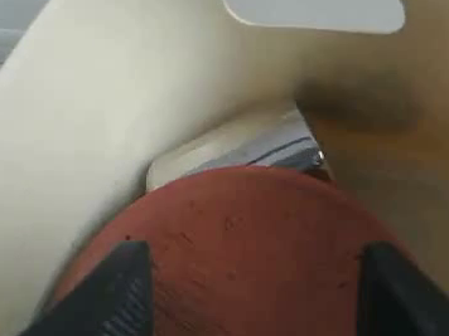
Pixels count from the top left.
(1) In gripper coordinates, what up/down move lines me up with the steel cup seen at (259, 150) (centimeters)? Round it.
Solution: The gripper's vertical error to the steel cup seen at (259, 150), expressed in its own frame, is 3 centimeters down.
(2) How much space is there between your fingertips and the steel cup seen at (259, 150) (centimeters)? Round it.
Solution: The fingertips are 14 centimeters from the steel cup seen at (259, 150).
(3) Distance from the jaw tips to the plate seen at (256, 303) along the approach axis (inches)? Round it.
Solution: 3 inches or so.
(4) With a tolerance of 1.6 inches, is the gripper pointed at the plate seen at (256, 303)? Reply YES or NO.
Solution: NO
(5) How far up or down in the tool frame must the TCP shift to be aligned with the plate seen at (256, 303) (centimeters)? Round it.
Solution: The up/down move of the end effector in its own frame that lines it up with the plate seen at (256, 303) is 6 centimeters down.
